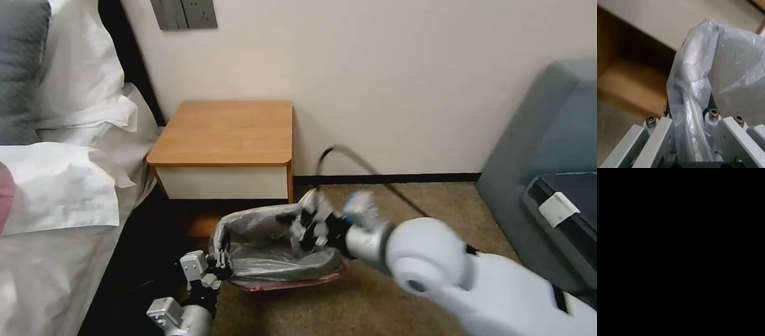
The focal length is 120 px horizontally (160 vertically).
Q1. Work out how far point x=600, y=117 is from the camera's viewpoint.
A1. The camera is 387 mm from point x=600, y=117.

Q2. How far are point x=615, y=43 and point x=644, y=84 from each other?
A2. I get 160 mm.

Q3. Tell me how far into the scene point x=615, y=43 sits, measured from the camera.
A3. It's about 424 mm away.

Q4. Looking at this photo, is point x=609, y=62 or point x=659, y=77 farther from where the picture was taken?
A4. Probably point x=659, y=77.

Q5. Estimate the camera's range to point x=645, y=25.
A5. 259 mm or so.

